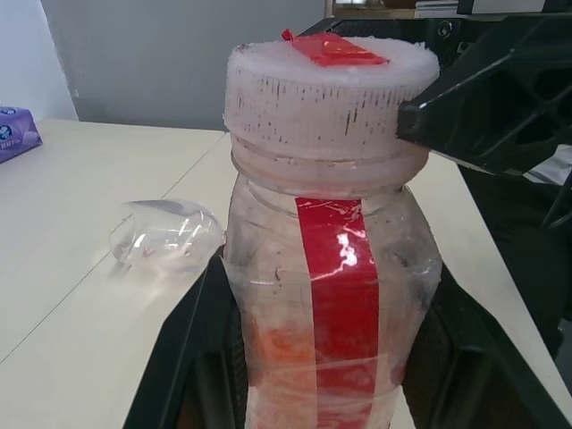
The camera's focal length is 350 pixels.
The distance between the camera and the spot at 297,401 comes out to 2.8 inches.
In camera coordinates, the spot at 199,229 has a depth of 11.7 inches.
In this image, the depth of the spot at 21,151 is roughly 21.3 inches.
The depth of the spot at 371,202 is 2.4 inches.
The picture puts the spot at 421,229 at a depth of 2.6 inches.
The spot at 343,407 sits 2.8 inches from the camera.
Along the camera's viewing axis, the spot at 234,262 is 2.6 inches out.
